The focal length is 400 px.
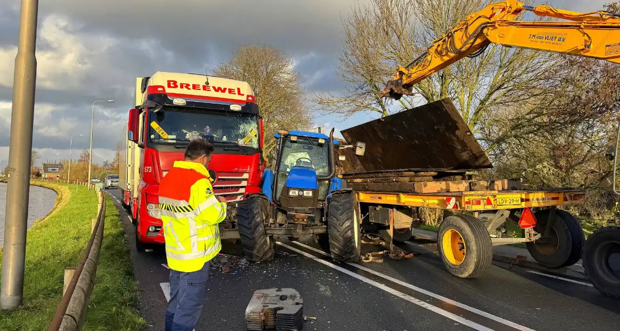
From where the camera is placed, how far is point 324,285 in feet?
18.1

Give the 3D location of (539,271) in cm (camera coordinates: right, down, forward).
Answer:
(361, 167, 633)

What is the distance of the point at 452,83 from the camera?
11.6m

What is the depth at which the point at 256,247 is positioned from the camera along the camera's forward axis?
652 cm

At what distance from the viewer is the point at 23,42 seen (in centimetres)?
438

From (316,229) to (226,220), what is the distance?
1691 mm

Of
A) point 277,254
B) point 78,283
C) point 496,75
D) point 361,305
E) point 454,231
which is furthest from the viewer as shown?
point 496,75

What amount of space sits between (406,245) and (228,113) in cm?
471

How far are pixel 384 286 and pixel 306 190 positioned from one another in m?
2.15

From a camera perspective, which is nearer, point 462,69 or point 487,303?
point 487,303

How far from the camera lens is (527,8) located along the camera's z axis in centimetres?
528

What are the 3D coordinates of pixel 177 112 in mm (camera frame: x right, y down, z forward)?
(-2449, -984, 7422)

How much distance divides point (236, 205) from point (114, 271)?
87.8 inches

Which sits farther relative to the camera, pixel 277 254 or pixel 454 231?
pixel 277 254

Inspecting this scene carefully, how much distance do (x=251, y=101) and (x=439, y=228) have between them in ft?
14.6

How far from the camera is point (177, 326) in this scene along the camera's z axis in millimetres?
3180

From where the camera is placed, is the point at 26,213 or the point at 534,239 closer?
the point at 26,213

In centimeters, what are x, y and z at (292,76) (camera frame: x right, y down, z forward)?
(-116, -605, 2731)

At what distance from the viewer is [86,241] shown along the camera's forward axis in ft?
29.0

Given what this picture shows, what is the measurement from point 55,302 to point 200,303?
97.2 inches

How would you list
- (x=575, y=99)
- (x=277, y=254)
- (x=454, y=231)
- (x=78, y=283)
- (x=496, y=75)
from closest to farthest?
(x=78, y=283) → (x=454, y=231) → (x=277, y=254) → (x=575, y=99) → (x=496, y=75)

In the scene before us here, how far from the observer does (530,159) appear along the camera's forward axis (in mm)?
10625

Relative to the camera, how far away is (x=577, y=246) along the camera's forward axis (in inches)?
244
